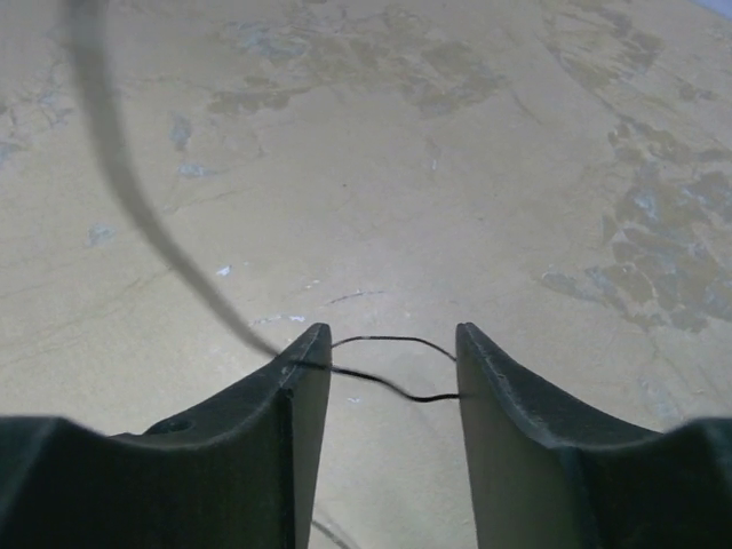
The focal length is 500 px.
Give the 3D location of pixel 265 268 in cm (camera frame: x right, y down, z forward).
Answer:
(-5.7, -0.4, 29.2)

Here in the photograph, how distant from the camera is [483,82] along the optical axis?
37.7 cm

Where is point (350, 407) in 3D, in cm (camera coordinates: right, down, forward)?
(-0.7, 6.6, 24.5)

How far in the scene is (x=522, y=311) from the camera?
269mm

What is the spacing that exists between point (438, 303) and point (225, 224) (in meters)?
0.139

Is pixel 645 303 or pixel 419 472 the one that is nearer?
pixel 419 472

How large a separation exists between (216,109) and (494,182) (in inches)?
8.13

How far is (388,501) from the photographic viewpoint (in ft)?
0.724

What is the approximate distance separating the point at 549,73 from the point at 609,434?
1.243ft

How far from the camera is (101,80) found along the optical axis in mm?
391

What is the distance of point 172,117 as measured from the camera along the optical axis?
366mm

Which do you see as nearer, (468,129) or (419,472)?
(419,472)

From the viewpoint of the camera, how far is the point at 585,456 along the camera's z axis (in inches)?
1.86

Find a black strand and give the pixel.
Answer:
[399, 391]

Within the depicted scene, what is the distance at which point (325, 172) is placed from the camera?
13.03 inches

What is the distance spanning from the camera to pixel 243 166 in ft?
1.105

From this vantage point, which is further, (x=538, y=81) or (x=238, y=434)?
(x=538, y=81)

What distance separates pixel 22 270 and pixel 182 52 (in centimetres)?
21.4
